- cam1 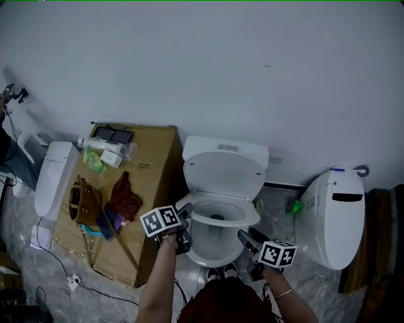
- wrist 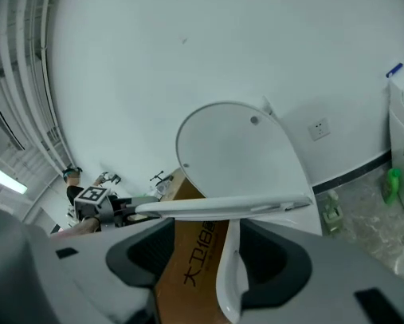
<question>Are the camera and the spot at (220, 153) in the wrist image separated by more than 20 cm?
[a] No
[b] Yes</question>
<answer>[b] Yes</answer>
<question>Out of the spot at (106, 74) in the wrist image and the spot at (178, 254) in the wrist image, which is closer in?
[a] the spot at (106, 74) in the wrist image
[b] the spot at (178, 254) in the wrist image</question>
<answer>[b] the spot at (178, 254) in the wrist image</answer>
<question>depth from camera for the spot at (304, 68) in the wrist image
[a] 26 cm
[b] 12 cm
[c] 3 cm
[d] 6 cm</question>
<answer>[a] 26 cm</answer>
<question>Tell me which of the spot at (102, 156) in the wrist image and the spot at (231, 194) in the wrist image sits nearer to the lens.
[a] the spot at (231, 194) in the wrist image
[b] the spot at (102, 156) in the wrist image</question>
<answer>[a] the spot at (231, 194) in the wrist image</answer>
